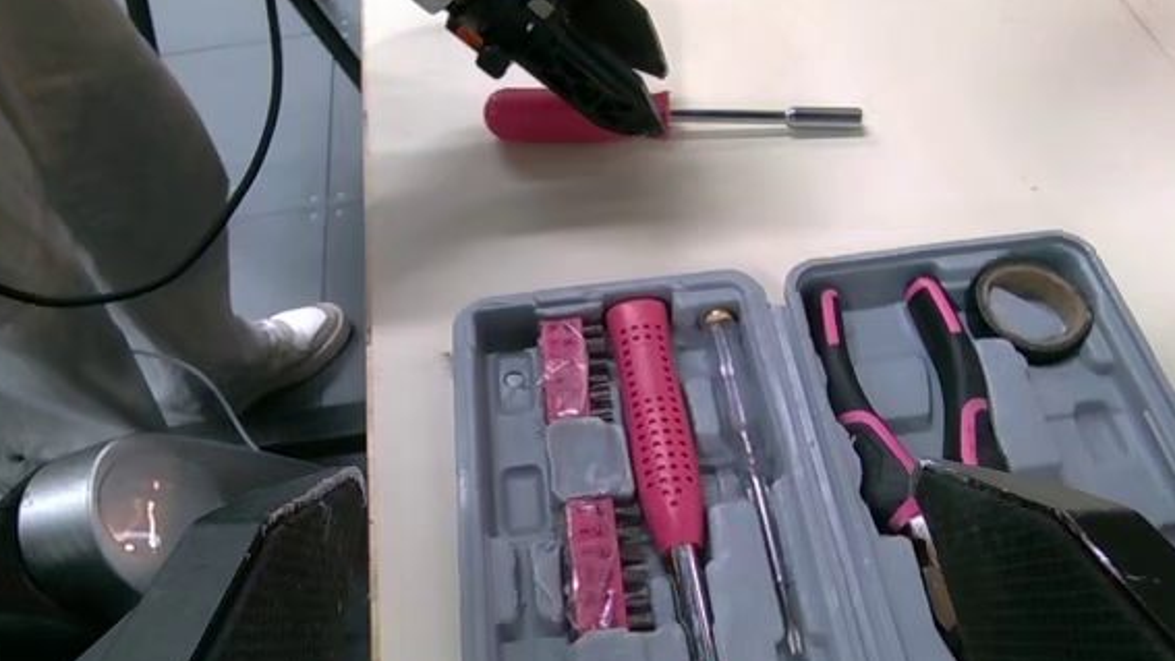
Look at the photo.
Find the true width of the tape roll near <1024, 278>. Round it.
4 centimeters
